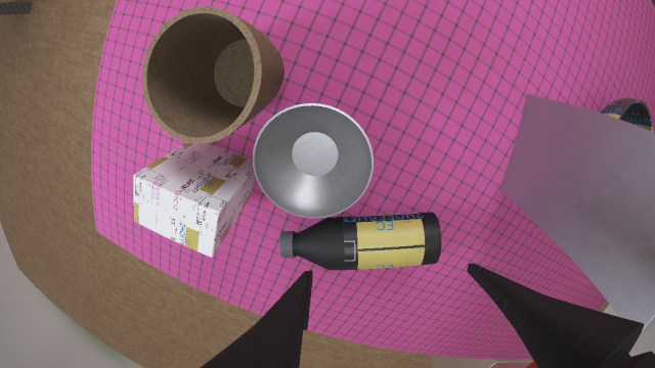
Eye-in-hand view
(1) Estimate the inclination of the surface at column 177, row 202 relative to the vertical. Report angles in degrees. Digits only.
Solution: 89
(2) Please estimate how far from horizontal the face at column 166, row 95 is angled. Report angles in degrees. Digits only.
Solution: 88
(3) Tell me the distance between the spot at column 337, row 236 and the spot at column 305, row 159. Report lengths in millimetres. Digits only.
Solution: 84
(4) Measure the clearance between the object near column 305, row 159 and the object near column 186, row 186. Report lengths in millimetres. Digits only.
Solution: 5
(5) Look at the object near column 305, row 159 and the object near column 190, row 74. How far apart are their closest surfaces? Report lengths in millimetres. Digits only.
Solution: 10
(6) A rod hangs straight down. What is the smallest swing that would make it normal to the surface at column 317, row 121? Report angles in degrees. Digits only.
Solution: 41
